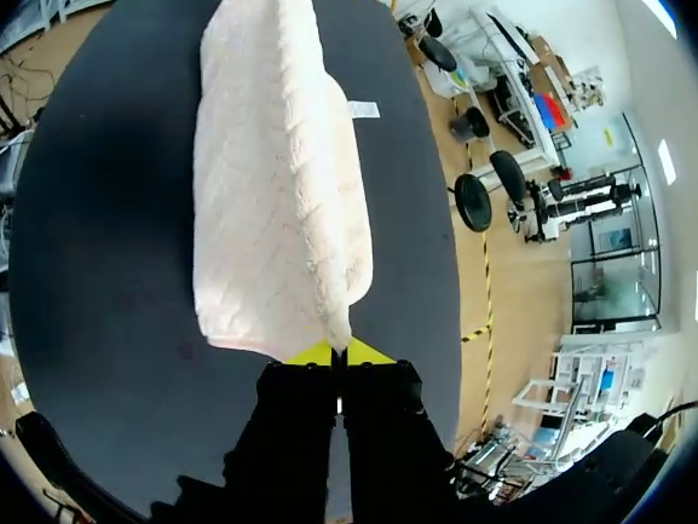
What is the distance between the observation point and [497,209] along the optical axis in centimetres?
185.5

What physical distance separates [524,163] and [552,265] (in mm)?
1990

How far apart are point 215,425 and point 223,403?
0.03 m

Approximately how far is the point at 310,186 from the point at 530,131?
331.1 centimetres

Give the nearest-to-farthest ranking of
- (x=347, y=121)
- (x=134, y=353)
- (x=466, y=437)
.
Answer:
(x=134, y=353) < (x=347, y=121) < (x=466, y=437)

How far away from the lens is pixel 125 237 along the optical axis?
187 millimetres

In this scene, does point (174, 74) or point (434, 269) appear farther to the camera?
point (434, 269)

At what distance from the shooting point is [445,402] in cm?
37.2

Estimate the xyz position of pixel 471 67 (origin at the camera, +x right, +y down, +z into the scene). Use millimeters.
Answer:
(1138, -1758, 1618)

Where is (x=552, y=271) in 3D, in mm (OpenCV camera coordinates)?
(2551, 151, 2448)

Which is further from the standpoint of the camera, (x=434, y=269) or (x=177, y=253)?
(x=434, y=269)

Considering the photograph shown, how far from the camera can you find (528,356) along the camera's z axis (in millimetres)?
1970

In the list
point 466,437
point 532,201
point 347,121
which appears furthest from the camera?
point 532,201

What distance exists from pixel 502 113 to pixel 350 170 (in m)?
2.74

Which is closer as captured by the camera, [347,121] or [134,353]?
[134,353]

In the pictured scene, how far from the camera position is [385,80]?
0.38 meters

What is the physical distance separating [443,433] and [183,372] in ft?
1.41

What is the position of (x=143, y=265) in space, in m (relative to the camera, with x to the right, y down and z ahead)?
(-0.208, 0.006, 0.197)

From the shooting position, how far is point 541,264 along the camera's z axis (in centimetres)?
225.7

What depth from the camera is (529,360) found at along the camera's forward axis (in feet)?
6.52

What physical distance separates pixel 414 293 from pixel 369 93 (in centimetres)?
33.1

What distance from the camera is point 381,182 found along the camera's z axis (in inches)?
13.78

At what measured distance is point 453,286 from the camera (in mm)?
400
